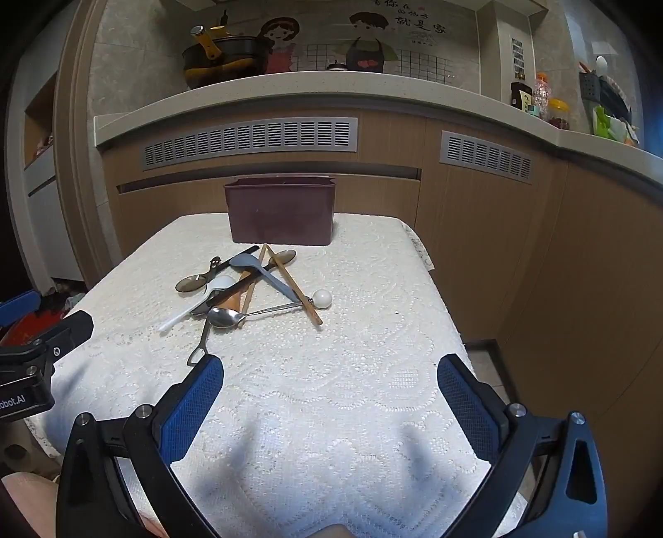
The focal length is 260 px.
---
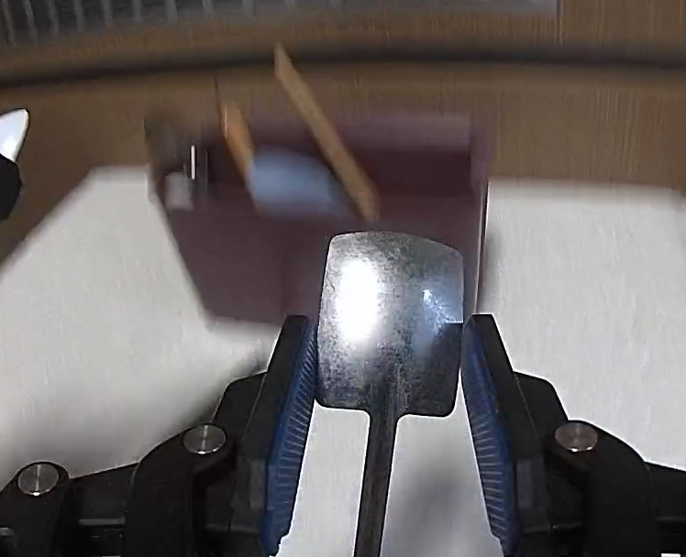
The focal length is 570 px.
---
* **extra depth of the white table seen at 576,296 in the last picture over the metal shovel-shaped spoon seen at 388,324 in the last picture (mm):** 220
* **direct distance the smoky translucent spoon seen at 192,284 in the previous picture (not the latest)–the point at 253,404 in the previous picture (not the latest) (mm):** 195
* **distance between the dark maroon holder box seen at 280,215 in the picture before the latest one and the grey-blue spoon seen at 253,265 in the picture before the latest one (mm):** 112
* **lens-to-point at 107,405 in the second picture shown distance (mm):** 325
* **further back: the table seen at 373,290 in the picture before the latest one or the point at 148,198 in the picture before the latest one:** point at 148,198 in the picture before the latest one
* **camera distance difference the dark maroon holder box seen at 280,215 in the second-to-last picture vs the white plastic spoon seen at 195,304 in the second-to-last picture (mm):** 129
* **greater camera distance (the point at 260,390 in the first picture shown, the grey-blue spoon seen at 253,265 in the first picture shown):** grey-blue spoon seen at 253,265 in the first picture shown
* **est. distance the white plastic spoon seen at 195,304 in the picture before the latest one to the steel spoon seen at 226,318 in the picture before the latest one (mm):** 59
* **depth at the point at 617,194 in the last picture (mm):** 417
